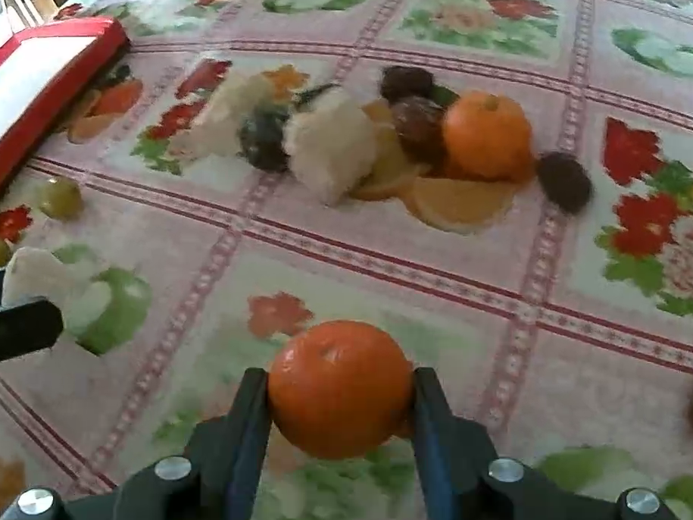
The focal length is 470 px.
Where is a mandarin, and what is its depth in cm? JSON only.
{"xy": [340, 389], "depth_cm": 9.8}
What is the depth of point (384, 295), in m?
0.163
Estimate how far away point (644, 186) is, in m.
0.160
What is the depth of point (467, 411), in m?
0.136
